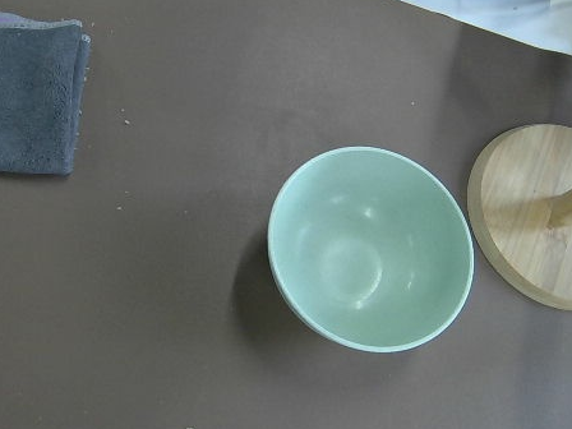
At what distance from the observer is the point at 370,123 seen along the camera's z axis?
47.4 centimetres

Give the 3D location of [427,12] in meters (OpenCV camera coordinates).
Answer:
(0.121, -0.175, 0.522)

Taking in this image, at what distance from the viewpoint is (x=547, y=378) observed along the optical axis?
1.428 ft

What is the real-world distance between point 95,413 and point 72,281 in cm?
8.6

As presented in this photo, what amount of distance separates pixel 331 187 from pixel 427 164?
4.09 inches

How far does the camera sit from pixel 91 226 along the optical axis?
1.307ft

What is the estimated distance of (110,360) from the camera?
1.224 feet

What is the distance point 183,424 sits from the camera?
37.0 cm

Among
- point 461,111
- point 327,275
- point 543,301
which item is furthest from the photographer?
point 461,111

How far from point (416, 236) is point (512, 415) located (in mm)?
140

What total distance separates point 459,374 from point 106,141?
300mm

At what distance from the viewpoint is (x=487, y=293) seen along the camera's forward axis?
0.447 metres

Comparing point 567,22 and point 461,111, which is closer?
point 461,111

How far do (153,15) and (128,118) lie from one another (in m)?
0.093

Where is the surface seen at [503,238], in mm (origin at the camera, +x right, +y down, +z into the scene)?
(160, 18, 451)

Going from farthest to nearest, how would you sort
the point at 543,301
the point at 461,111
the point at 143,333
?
the point at 461,111
the point at 543,301
the point at 143,333

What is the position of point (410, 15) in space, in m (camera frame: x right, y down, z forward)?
(0.106, -0.170, 0.517)

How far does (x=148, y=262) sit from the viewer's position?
0.399 metres

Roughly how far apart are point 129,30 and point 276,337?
261mm

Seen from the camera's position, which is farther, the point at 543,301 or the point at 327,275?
the point at 543,301

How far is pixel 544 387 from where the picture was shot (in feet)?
1.418

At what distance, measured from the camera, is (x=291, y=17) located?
491 millimetres

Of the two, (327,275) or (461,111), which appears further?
(461,111)
